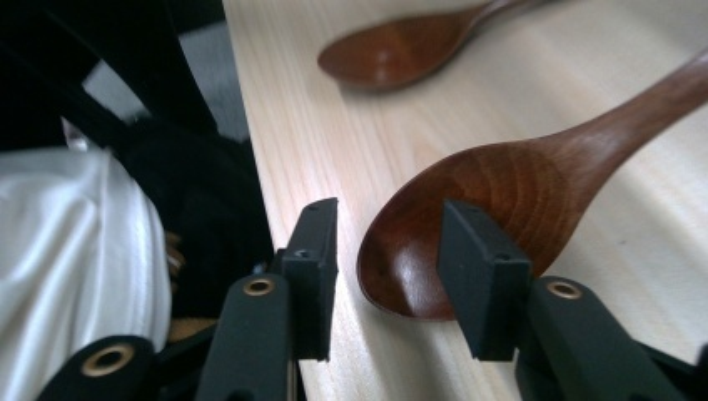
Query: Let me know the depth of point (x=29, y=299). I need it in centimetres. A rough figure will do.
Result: 15 cm
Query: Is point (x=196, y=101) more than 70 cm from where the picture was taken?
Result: no
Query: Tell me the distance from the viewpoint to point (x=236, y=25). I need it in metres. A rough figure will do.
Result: 0.23 m
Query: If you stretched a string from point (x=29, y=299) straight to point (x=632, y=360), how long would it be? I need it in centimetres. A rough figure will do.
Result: 21 cm
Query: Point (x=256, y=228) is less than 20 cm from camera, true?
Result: no
